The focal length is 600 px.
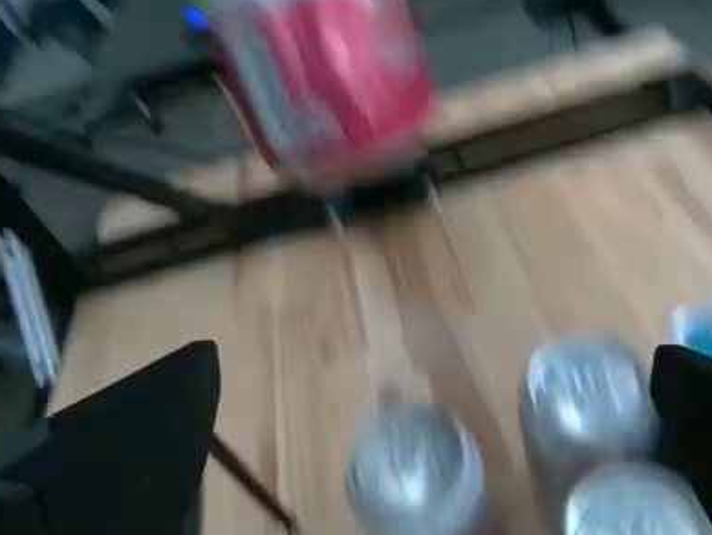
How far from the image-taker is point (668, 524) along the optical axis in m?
0.216

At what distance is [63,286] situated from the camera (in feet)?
2.219

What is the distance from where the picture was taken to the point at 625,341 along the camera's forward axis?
0.457 metres

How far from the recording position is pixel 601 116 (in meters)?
0.641

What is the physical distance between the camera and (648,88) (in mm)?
652

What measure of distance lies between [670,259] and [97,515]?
1.728ft

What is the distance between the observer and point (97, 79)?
0.956m

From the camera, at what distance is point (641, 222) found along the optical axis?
21.08 inches

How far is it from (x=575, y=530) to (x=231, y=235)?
0.519m

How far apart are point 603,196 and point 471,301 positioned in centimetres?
17.7

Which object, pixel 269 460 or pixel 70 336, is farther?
pixel 70 336

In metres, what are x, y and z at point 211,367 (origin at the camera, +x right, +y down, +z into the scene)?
(-0.024, 0.017, 0.103)

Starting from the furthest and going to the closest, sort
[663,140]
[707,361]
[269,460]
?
[663,140] > [269,460] > [707,361]

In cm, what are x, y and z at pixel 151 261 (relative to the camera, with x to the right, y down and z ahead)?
(-23.0, -0.7, 68.6)

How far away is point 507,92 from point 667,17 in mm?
2176

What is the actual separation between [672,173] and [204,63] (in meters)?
0.701

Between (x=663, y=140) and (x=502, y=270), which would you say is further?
(x=663, y=140)

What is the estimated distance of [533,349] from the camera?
477 millimetres

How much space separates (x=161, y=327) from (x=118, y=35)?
0.691 meters

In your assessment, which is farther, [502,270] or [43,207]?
[43,207]

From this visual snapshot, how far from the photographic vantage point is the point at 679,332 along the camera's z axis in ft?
0.838

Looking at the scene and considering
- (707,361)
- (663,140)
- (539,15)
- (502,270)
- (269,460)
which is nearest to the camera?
(707,361)

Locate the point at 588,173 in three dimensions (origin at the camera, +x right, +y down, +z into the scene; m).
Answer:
(0.242, -0.098, 0.599)
